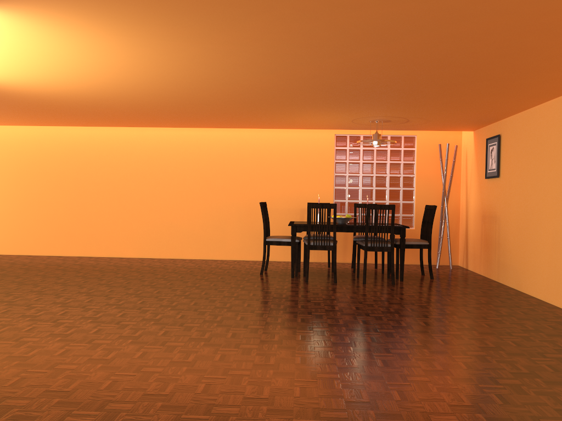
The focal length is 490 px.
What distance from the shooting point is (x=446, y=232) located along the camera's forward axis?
21.1ft

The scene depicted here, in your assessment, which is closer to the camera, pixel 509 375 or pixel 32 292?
pixel 509 375

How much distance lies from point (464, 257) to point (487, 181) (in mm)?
1186

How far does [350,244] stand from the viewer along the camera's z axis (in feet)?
21.3

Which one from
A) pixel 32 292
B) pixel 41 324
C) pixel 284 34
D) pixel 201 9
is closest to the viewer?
pixel 201 9

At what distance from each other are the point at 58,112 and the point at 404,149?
4204 millimetres

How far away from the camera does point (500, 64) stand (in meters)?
3.10

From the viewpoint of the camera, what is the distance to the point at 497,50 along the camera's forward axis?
2.82 metres

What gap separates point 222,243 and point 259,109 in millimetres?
2345

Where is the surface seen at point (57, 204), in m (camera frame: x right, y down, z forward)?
(-3.05, -0.08, 6.66)

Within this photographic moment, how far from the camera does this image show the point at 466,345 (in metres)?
2.83

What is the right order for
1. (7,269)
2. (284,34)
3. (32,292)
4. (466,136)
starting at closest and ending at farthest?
(284,34)
(32,292)
(7,269)
(466,136)

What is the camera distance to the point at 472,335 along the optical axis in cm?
304

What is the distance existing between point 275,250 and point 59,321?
3.62m

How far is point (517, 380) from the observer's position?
228cm

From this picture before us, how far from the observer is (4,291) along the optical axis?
13.6ft

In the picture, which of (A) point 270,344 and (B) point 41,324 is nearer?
(A) point 270,344

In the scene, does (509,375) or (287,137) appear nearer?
(509,375)

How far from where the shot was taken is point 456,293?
447 cm

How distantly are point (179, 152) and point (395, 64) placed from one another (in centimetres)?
403

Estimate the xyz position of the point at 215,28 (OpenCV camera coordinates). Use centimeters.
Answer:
(-34, -95, 254)

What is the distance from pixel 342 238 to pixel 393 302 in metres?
2.55

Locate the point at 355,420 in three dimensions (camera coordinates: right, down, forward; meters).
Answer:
(0.28, 0.79, 1.84)
